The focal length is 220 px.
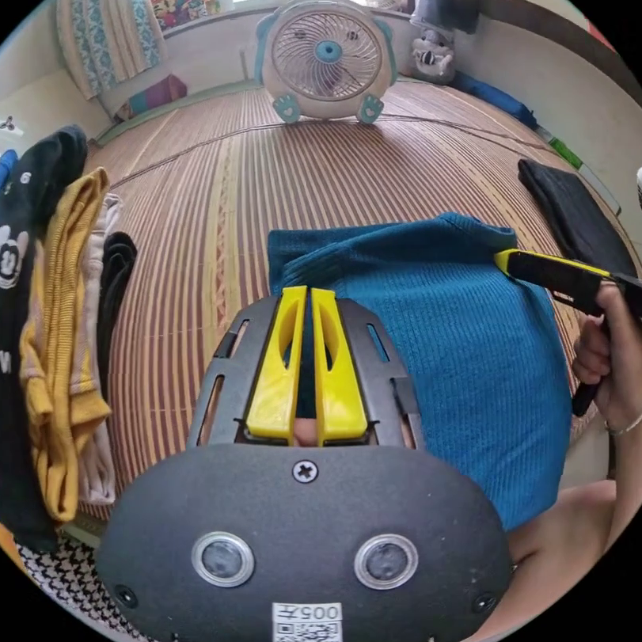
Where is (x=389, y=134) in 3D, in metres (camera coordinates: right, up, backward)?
(0.166, 0.419, -0.387)

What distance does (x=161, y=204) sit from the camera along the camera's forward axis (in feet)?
0.99

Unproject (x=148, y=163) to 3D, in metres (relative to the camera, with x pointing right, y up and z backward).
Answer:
(-0.475, 0.426, -0.399)

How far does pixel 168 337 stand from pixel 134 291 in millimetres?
101

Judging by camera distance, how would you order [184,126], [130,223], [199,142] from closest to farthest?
[130,223]
[199,142]
[184,126]

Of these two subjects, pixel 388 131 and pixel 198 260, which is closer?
pixel 198 260

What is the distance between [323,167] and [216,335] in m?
0.32

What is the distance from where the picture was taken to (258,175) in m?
0.31

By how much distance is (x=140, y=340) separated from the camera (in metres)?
0.21

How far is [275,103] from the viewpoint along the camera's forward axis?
1.155 feet

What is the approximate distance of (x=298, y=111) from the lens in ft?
1.21

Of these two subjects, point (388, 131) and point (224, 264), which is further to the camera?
point (388, 131)

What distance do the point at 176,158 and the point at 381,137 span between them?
49.6 centimetres

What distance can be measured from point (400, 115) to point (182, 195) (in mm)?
622

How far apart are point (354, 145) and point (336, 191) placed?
18.0cm

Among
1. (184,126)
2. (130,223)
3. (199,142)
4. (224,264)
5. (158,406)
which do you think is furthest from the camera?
(184,126)

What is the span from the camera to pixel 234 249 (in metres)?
0.25

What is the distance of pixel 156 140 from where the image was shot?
1.556ft

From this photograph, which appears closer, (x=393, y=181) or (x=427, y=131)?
(x=393, y=181)

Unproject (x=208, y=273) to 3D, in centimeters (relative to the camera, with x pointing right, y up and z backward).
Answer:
(-13.4, 5.5, -24.2)

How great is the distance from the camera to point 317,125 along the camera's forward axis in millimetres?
405

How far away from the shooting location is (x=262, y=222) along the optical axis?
0.27m

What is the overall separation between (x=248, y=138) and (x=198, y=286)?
400 mm
